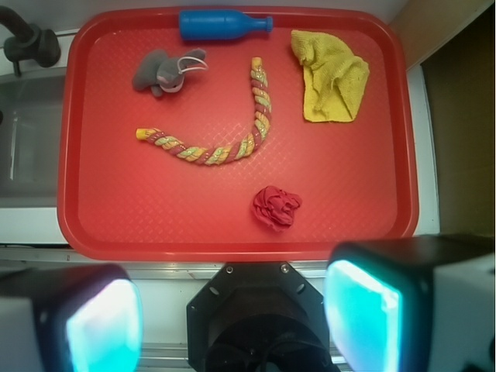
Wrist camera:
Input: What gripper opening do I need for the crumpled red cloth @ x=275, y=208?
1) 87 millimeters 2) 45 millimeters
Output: 2
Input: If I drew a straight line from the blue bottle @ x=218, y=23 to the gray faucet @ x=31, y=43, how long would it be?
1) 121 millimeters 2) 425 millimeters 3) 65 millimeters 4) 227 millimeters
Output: 4
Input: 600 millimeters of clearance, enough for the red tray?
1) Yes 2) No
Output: 1
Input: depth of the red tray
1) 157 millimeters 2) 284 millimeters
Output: 2
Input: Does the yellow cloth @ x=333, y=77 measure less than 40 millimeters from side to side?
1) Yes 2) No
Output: 2
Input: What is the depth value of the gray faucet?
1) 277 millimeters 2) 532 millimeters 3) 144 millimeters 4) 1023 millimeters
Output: 1
